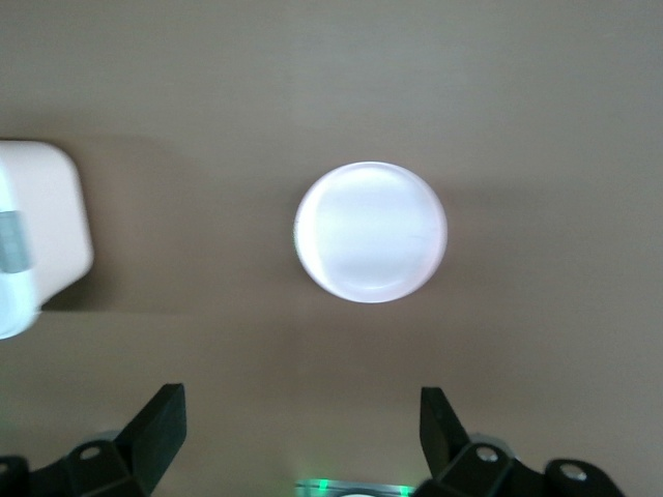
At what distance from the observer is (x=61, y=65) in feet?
1.651

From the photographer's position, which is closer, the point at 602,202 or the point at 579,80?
the point at 579,80

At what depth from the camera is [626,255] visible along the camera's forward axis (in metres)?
0.498

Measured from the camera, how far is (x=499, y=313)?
53.8 cm

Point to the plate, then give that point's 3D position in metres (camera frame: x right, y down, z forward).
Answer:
(372, 232), at (0.050, -0.023, 0.521)

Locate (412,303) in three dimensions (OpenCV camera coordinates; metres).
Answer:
(0.107, 0.073, 0.547)

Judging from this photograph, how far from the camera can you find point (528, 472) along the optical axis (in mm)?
106

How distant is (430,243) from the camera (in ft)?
1.680

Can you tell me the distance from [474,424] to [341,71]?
52.4cm

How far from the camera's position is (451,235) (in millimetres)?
514

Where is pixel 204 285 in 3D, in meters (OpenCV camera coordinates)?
(-0.186, 0.050, 0.574)

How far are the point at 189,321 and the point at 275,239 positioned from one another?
18.9cm

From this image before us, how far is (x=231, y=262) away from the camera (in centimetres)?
55.9

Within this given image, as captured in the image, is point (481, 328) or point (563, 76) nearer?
point (563, 76)

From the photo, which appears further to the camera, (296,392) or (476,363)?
(296,392)

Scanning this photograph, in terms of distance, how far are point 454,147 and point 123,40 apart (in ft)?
1.392

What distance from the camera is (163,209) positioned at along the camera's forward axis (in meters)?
0.547

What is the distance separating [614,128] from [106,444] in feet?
1.820
